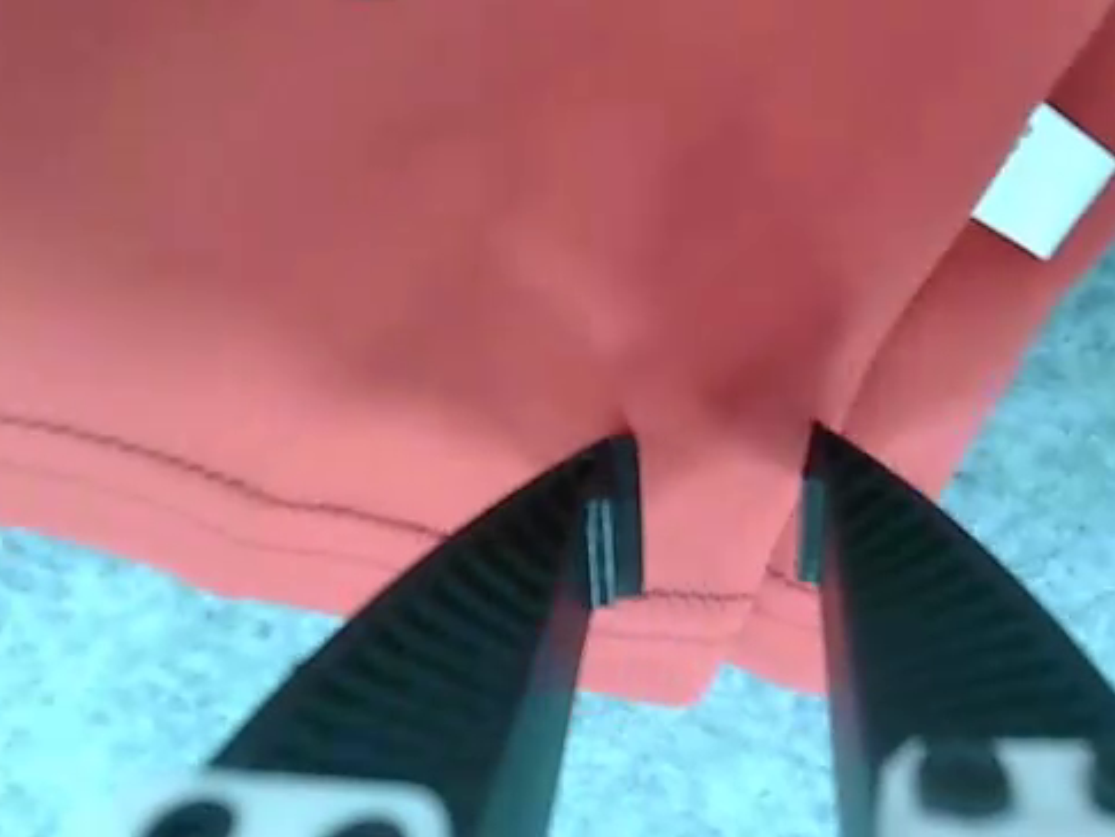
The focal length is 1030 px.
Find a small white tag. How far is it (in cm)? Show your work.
Pixel: (1056, 171)
Edge pixels: (1007, 236), (1081, 131)
Apparent size = sqrt((1081 - 1007)**2 + (236 - 131)**2) = 128 px
Actual size ~ 1.5 cm
Distance = focal length * actual size / apparent size = 1030 * 1.5 / 128 = 12.1 cm
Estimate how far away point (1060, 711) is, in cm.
8.4
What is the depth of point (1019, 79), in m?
0.115
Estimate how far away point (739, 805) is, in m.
0.175
